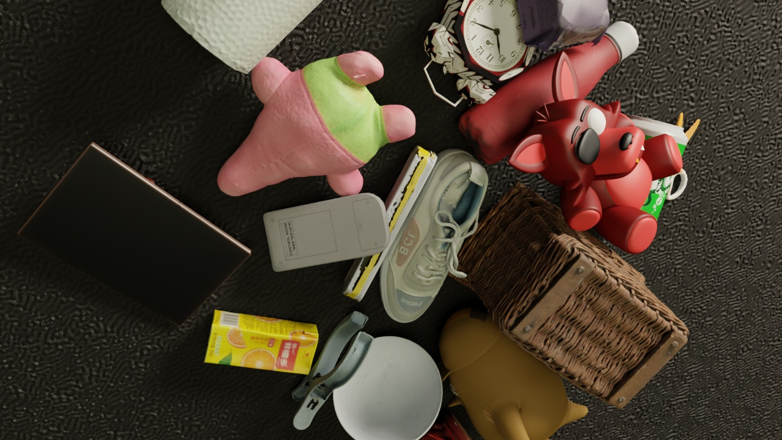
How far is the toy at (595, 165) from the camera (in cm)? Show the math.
Opposite edges: (526, 133), (655, 235)
Real size across the line of sight ≈ 18.6 cm
Size in pixels = √((655 − 526)² + (235 − 133)²) = 164 px
Focal length ≈ 560 px
Depth = focal length × real size / size in pixels = 560 × 18.6 / 164 = 63.5 cm
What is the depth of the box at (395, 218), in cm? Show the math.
Opposite edges: (428, 150), (350, 297)
Real size across the line of sight ≈ 20.8 cm
Size in pixels = √((428 − 350)² + (297 − 150)²) = 166 px
Depth = focal length × real size / size in pixels = 560 × 20.8 / 166 = 70.2 cm
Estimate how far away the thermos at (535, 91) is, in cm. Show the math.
Opposite edges: (473, 142), (634, 28)
Real size across the line of sight ≈ 24.1 cm
Size in pixels = √((634 − 473)² + (142 − 28)²) = 197 px
Depth = focal length × real size / size in pixels = 560 × 24.1 / 197 = 68.5 cm
